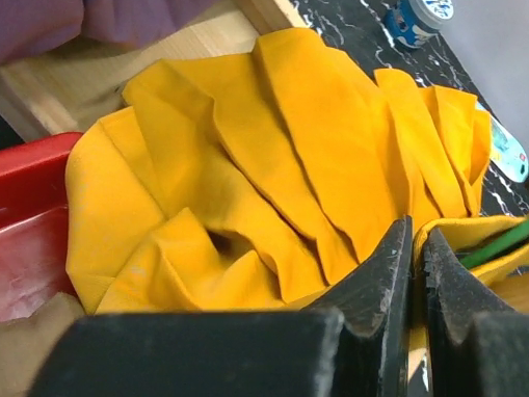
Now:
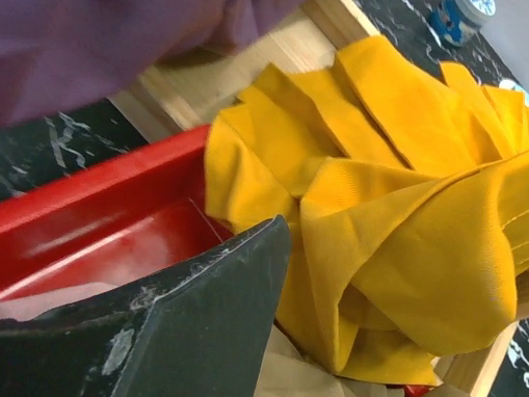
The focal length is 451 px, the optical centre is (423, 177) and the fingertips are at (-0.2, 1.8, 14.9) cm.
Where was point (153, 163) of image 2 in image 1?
out of view
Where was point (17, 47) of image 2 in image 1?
out of view
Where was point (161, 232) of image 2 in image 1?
[40, 237]
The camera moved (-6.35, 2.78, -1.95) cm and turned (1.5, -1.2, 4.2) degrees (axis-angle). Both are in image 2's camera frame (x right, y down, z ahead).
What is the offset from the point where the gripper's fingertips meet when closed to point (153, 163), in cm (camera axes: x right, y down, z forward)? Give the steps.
Match in image 1: out of view, so can't triangulate
Depth: about 24.7 cm
Right of the camera: about -15.0 cm
Down from the camera: about -0.8 cm
From the fingertips = (right, down, depth) - fingertips = (-15.0, -0.8, 24.7) - (-0.2, 1.8, 14.9) = (-14.8, -2.6, 9.8) cm
Between the fingers? no
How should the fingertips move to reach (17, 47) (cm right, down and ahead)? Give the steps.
Match in image 1: out of view, so can't triangulate
Depth: about 18.8 cm
Right of the camera: about -17.2 cm
Down from the camera: about -5.5 cm
From the fingertips = (right, down, depth) - fingertips = (-17.2, -5.5, 18.8) - (-0.2, 1.8, 14.9) = (-17.0, -7.3, 3.9) cm
Between the fingers? no
